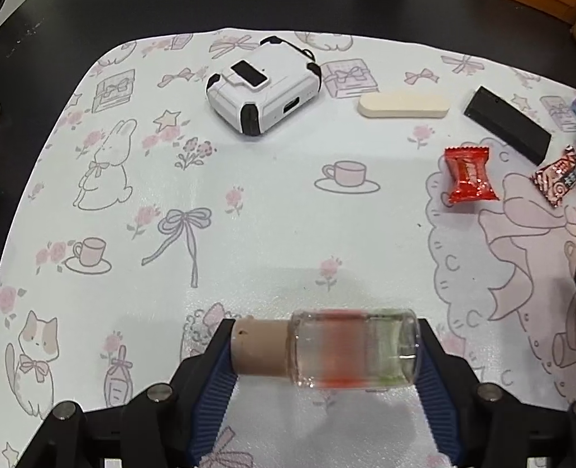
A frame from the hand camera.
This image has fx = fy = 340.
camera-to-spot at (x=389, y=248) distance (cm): 17
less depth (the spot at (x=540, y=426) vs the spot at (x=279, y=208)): spot at (x=540, y=426)
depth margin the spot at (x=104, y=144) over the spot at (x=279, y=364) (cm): 10
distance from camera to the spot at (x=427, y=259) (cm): 17
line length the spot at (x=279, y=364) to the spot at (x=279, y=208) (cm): 9
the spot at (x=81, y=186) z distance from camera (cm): 19
